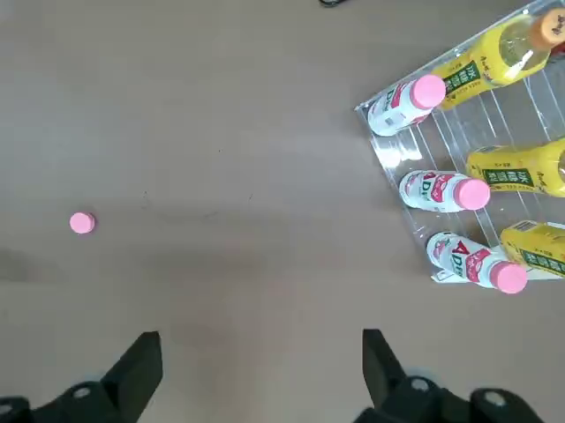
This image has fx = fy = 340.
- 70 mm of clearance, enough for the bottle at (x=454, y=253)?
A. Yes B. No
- A
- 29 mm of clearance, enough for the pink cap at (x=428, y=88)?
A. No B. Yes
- A
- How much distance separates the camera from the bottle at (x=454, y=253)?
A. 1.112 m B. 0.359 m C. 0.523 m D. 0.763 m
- C
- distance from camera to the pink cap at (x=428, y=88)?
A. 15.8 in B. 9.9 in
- A
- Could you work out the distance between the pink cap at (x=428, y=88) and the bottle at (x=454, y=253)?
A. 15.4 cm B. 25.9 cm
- B
